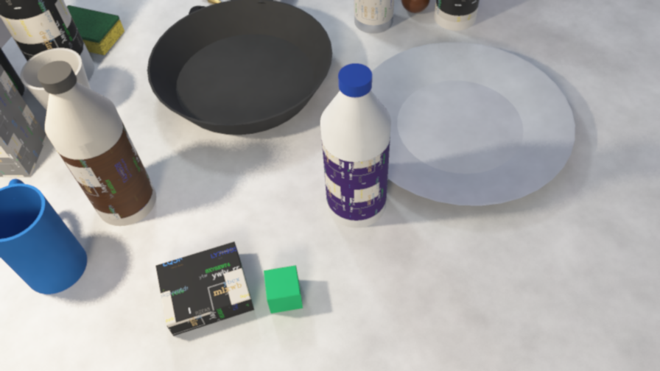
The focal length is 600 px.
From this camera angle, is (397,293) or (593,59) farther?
(593,59)

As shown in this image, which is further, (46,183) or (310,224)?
(46,183)

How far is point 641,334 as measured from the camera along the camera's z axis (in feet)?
1.90

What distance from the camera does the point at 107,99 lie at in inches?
23.14

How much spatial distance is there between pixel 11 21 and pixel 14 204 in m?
0.26

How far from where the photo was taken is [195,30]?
83.5cm

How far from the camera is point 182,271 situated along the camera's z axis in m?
0.61

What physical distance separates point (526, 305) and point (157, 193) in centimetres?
43.0

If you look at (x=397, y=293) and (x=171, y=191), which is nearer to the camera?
(x=397, y=293)

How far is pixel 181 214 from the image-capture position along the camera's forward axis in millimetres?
685

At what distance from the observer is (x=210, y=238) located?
66.4 centimetres

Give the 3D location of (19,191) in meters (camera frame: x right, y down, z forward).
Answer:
(-0.306, 0.005, 0.587)

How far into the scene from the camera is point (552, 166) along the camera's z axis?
68.0 centimetres

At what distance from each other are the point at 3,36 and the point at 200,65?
161.1 centimetres

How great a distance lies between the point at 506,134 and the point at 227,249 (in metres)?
0.36

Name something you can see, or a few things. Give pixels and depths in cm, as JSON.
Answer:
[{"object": "cube", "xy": [283, 289], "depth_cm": 58.7}, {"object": "bottle", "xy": [356, 150], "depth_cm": 55.4}, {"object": "box", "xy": [203, 288], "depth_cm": 59.7}]

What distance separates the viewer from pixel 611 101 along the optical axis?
0.76m

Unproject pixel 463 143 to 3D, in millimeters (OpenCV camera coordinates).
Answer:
(162, -51, 724)
